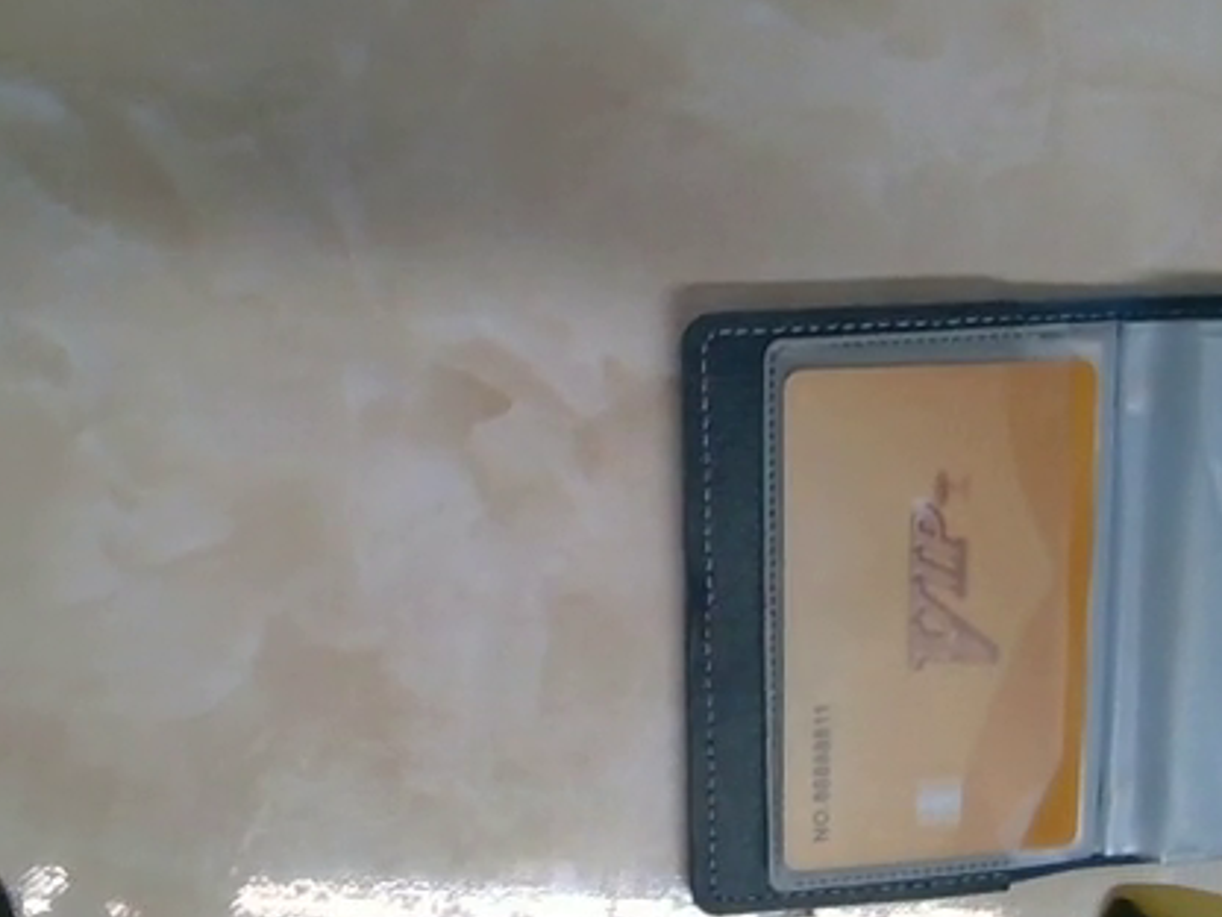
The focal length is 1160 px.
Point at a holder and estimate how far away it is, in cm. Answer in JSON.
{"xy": [729, 621], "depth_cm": 19.4}
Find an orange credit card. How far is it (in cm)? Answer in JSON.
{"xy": [935, 609], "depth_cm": 19.6}
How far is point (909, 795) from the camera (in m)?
0.20
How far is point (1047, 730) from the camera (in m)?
0.20
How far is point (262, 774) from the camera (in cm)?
19.3
